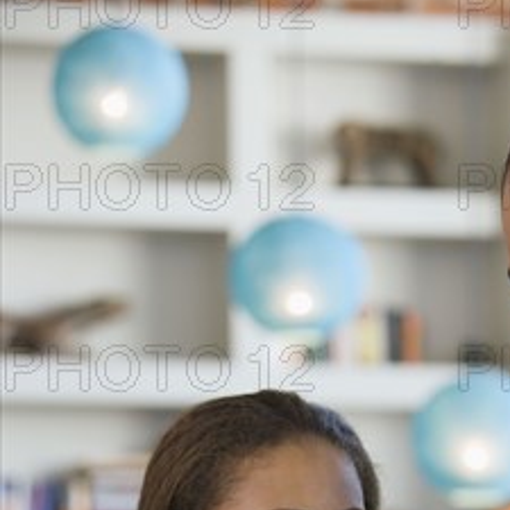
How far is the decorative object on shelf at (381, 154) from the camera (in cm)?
1028.2
